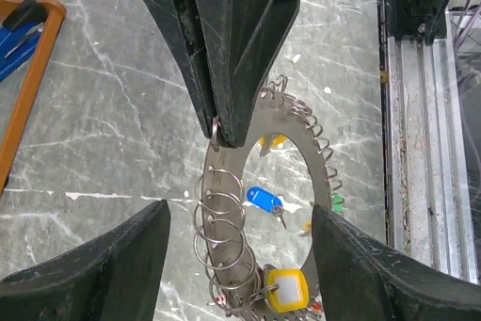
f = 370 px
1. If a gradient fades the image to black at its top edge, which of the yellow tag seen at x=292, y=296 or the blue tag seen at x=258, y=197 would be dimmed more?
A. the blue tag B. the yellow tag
A
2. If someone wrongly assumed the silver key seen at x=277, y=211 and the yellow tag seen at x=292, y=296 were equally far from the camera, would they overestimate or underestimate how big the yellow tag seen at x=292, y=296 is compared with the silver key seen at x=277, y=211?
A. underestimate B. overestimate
B
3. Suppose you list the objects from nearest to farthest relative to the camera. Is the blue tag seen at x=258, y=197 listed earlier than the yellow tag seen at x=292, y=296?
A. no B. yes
A
